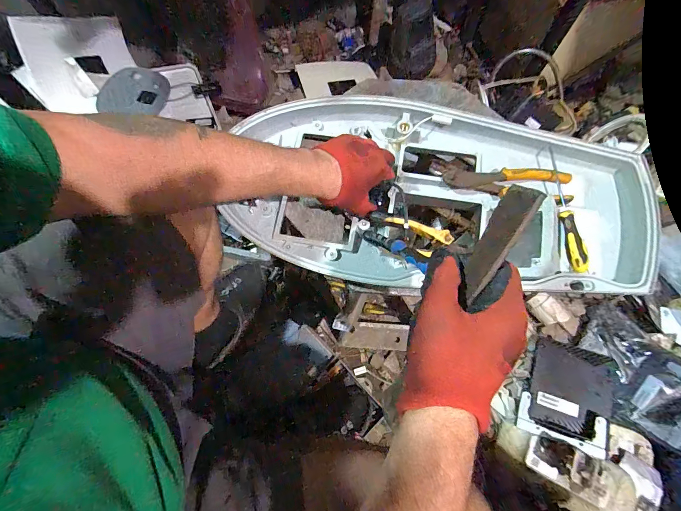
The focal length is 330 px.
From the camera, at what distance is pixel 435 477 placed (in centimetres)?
19.9

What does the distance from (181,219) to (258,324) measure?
16.74 inches

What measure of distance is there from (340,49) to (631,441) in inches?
53.08

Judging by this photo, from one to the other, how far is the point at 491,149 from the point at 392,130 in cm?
15.6

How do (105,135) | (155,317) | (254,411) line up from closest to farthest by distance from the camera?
(105,135) < (155,317) < (254,411)

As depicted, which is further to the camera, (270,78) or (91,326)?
(270,78)

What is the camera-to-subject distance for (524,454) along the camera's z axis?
663 millimetres

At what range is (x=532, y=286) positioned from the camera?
1.361 ft

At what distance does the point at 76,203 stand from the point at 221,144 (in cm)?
13.3

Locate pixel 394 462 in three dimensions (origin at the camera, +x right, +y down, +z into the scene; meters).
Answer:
(0.036, 0.138, 0.216)

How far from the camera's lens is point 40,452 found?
0.213 m

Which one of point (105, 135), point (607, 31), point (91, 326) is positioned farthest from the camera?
point (607, 31)

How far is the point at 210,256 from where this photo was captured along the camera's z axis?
0.484m

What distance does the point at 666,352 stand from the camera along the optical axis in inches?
27.47

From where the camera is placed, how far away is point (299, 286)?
0.817 m

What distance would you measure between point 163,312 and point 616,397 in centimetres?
88.4

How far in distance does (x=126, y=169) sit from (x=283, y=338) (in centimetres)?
55.7

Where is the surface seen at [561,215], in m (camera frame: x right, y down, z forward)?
(0.302, -0.054, 0.446)

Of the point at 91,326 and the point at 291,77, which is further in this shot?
the point at 291,77

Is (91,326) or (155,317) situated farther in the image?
(155,317)

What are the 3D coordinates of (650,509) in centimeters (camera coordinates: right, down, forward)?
(58.6, 48.1, 61.5)

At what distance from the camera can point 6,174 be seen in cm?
22.1

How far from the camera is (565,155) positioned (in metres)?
0.478
